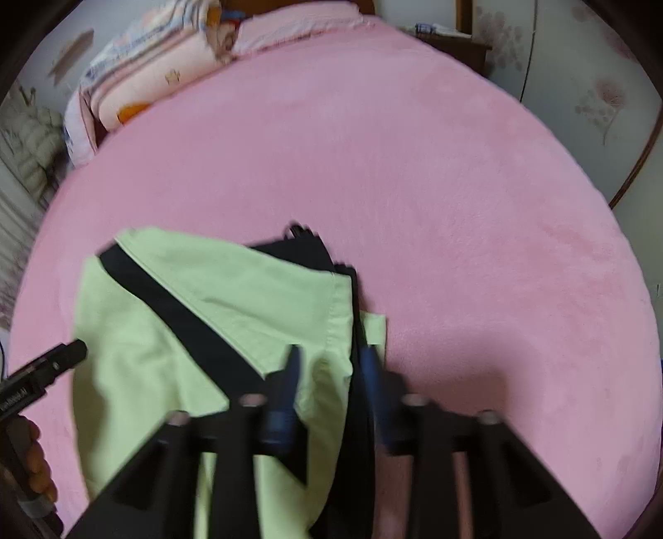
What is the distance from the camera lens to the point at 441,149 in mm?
238

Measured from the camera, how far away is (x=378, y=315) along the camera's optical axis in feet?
0.54

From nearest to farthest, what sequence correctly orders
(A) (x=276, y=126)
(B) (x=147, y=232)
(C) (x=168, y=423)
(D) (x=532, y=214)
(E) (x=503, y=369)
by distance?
(C) (x=168, y=423)
(E) (x=503, y=369)
(D) (x=532, y=214)
(B) (x=147, y=232)
(A) (x=276, y=126)

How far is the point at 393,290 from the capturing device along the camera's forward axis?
0.18 m

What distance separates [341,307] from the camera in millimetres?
156

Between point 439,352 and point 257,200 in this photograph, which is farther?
point 257,200

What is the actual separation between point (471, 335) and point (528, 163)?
0.786 ft

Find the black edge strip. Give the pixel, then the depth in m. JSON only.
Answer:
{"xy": [356, 314], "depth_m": 0.155}

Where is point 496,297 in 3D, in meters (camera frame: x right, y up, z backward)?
(0.122, -0.009, -0.160)

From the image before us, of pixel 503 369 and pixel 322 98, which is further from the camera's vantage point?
pixel 322 98

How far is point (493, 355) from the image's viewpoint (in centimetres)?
14.3

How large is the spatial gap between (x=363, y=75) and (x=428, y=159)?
30.8cm

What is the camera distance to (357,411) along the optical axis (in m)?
0.13

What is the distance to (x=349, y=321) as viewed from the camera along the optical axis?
0.495 feet

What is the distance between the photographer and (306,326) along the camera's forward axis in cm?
15.3

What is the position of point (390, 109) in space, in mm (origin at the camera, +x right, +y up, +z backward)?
(83, 250, -290)

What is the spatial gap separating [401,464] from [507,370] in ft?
0.31

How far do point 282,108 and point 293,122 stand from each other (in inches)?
2.65
